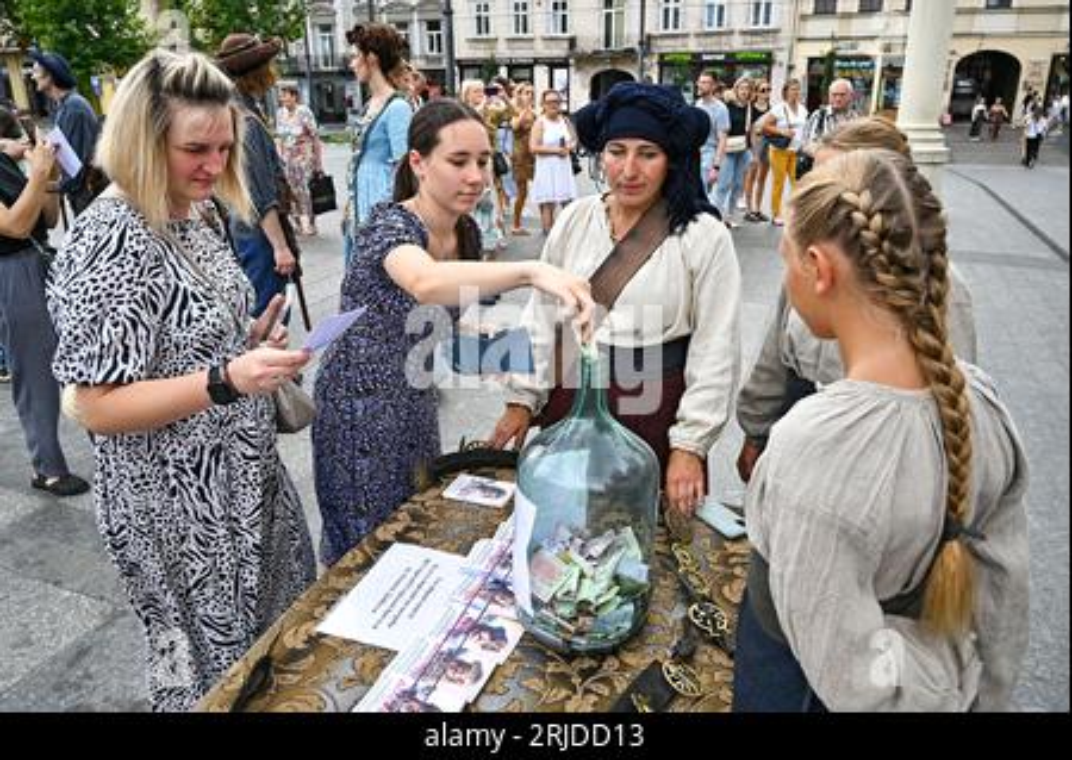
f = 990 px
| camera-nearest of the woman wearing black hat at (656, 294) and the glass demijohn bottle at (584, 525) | the glass demijohn bottle |
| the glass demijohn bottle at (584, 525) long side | 0.48 m |
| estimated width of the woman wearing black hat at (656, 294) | 0.44 m |
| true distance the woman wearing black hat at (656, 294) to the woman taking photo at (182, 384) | 0.95 m |
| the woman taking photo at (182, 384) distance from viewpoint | 1.75 m |
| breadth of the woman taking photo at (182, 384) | 0.45 m |
